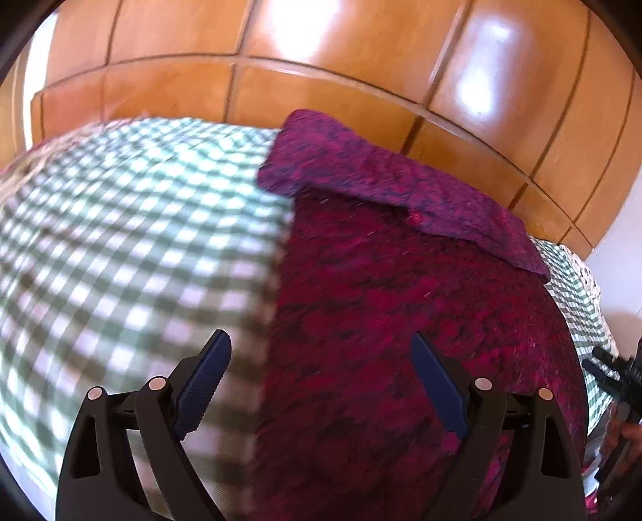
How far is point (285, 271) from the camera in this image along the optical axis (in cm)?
17.4

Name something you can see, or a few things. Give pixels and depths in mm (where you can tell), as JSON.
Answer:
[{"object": "glossy wooden wardrobe", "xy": [321, 60], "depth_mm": 348}, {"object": "band", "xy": [381, 180]}]

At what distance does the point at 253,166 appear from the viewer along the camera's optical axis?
0.275m

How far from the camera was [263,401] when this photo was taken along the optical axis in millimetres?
111

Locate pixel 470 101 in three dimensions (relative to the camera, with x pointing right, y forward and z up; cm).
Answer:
(31.5, 36.7, 35.2)

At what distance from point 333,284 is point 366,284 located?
0.085 feet

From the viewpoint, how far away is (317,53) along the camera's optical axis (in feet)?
1.106

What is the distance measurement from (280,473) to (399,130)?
552 mm

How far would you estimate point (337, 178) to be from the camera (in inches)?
9.29

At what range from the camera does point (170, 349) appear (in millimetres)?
116

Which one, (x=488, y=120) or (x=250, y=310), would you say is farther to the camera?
(x=488, y=120)

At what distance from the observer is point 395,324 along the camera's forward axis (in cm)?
16.3

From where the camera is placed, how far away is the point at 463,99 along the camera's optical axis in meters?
0.369

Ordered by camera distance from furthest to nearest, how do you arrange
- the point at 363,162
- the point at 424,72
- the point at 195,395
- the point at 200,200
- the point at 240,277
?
the point at 424,72, the point at 363,162, the point at 200,200, the point at 240,277, the point at 195,395

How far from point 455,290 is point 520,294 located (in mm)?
133

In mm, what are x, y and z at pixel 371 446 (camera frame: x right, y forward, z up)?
(25, 102, -92)

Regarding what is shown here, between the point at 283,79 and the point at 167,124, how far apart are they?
0.787 ft
